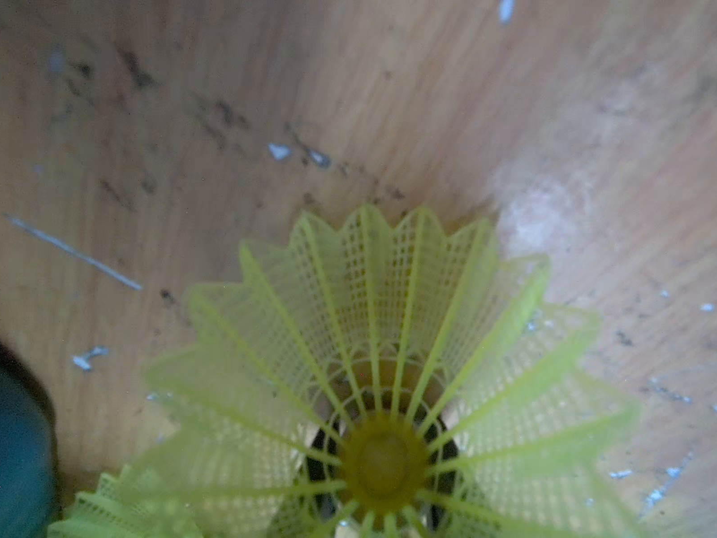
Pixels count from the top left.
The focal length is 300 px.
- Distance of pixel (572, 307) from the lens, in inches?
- Around 2.7 in.
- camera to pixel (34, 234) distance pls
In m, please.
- Around 0.077 m.
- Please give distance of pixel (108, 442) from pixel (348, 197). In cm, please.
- Around 13.1 cm.
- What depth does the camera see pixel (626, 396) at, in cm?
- Around 7.8 cm.
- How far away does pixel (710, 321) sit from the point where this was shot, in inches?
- Around 2.6 in.
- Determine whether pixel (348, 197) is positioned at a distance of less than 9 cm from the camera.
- Yep.
